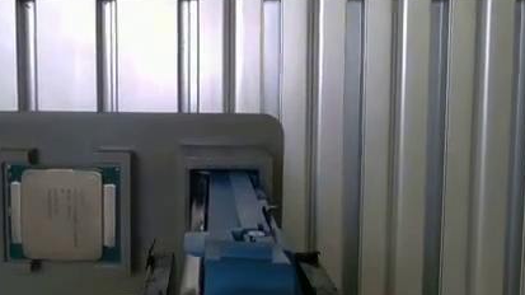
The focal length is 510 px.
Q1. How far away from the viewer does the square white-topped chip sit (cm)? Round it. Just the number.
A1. 22

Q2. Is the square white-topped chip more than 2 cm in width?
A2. yes

